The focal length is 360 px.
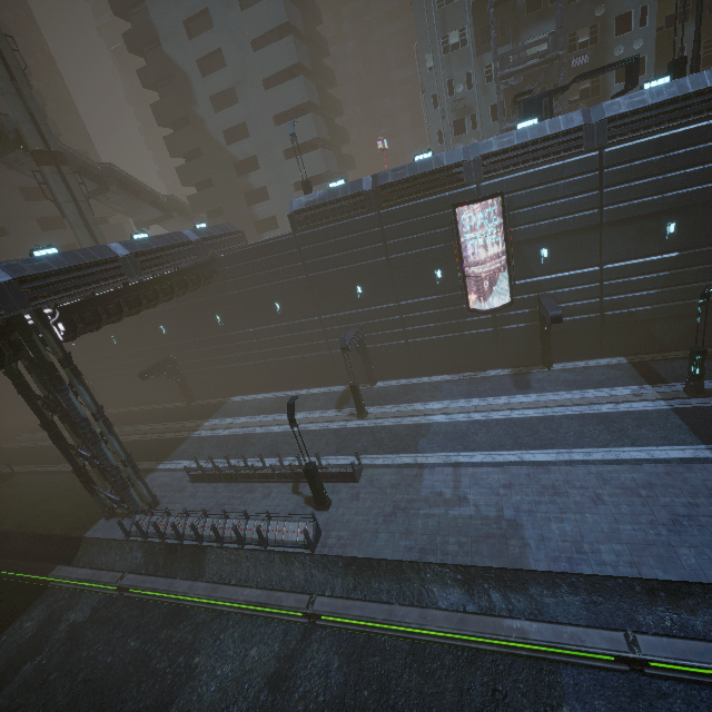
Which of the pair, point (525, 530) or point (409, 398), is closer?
point (525, 530)

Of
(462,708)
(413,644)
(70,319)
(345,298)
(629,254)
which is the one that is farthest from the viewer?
(345,298)

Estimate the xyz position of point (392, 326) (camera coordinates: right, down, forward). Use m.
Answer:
(2.56, -2.09, 25.25)

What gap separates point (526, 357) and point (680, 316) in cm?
834

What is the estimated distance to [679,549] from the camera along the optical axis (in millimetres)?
11406

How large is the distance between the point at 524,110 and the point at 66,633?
34.8 meters

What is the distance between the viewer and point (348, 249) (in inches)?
943

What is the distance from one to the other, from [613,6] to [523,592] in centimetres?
3809

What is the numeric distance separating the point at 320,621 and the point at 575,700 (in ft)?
26.3

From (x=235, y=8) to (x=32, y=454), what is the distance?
43721mm

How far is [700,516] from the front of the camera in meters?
12.1

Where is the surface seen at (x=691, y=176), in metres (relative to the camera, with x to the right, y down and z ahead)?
(16.65, -8.92, 17.67)

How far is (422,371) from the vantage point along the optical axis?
86.5 ft

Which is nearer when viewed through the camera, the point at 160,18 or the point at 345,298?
the point at 345,298

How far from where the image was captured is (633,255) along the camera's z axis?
19.9m

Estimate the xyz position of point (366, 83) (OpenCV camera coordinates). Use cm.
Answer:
(174, -4475, 5856)

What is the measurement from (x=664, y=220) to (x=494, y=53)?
17916 mm

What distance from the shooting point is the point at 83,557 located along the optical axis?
19234 mm

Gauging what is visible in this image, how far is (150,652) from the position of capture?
546 inches

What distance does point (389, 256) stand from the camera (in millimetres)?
23281

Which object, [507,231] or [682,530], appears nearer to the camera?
[682,530]

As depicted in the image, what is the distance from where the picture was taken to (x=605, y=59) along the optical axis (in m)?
26.9

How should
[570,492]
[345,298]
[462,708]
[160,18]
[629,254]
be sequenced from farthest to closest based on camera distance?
[160,18] > [345,298] > [629,254] > [570,492] > [462,708]
